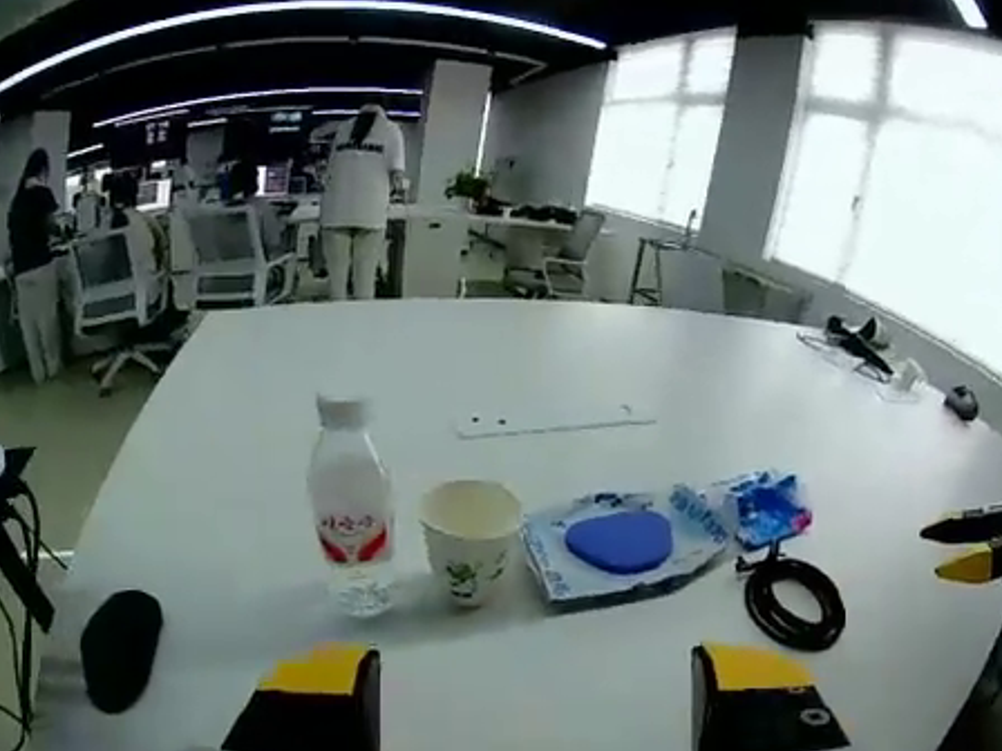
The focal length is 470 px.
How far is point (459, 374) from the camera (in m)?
0.71
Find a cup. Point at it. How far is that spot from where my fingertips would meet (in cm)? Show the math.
Where the fingertips would meet: at (529, 627), depth ≈ 12.4 cm
Cup: at (470, 517), depth ≈ 33.3 cm
Forward = object depth − fingertip depth = 33.3 − 12.4 = 20.9 cm
Right of the fingertips ≈ -4.6 cm
Down from the fingertips ≈ 0.1 cm
Straight-line distance = √(forward² + right² + down²) = √(20.9² + (-4.6)² + 0.1²) = 21.4 cm
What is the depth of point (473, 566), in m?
0.32
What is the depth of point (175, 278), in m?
2.03
